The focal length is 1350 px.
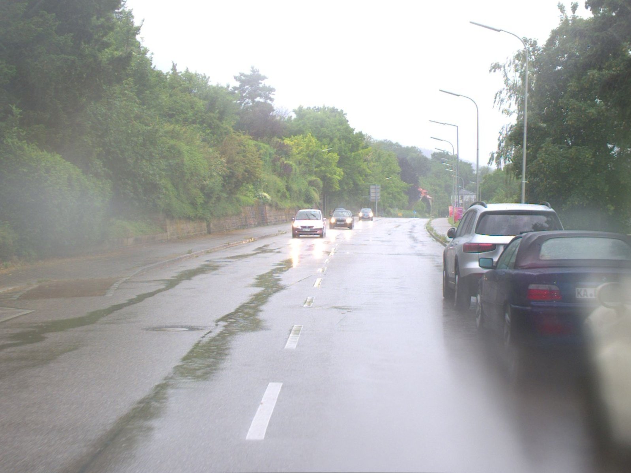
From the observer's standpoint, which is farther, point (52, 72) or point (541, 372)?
point (52, 72)

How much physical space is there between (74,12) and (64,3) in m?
0.71

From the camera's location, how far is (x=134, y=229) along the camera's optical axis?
164ft

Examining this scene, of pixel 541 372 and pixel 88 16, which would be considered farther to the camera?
pixel 88 16

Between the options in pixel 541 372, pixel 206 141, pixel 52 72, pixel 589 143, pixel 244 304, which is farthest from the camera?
pixel 589 143

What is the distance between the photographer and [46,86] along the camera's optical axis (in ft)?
123

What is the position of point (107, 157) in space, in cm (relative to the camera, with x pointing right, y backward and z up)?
(-628, -4087, 236)

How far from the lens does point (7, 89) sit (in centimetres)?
3626

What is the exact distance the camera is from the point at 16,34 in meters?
35.2

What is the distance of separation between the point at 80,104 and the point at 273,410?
1176 inches

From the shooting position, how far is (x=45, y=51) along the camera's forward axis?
36523mm

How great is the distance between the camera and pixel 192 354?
14471 mm

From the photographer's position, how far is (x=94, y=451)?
8.56m

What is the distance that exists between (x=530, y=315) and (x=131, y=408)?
4.75 m

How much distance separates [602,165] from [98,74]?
115ft

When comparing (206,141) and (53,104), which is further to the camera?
(206,141)

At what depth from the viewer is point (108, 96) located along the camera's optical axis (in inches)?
1551

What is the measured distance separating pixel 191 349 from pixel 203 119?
60.2 m

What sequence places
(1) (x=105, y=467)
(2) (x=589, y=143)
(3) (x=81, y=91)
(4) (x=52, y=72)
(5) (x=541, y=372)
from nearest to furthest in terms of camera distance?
(1) (x=105, y=467), (5) (x=541, y=372), (4) (x=52, y=72), (3) (x=81, y=91), (2) (x=589, y=143)

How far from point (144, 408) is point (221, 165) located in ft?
192

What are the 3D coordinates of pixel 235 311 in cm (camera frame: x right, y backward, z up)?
(-119, -2009, -112)

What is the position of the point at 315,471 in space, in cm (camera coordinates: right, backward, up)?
(0, -787, -136)

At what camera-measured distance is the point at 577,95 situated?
68.0 meters
